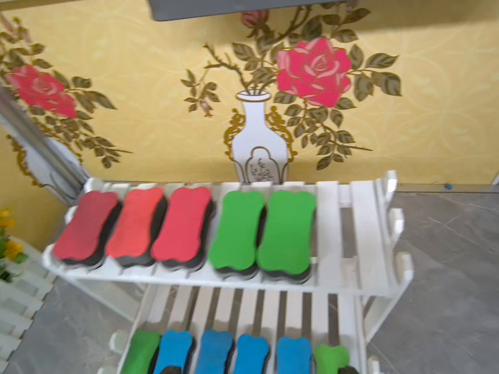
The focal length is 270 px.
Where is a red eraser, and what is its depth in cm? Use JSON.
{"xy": [80, 243], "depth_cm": 23.3}
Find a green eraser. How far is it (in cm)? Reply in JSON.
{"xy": [332, 357], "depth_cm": 29.0}
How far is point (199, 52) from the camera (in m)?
0.462
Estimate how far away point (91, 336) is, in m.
0.500
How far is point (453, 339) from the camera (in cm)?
41.9
